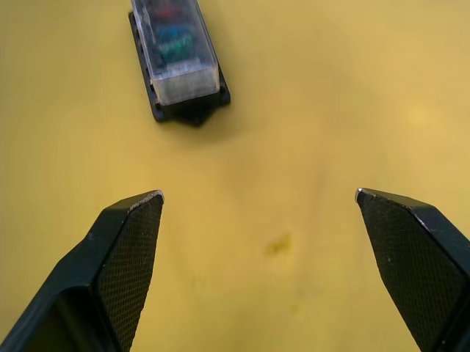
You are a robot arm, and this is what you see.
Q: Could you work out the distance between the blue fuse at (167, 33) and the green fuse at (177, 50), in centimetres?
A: Approximately 1.6 centimetres
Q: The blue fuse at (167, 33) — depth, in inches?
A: Approximately 6.8 inches
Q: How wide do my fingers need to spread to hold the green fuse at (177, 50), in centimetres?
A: Approximately 1.9 centimetres
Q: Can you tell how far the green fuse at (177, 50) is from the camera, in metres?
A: Approximately 0.169 metres
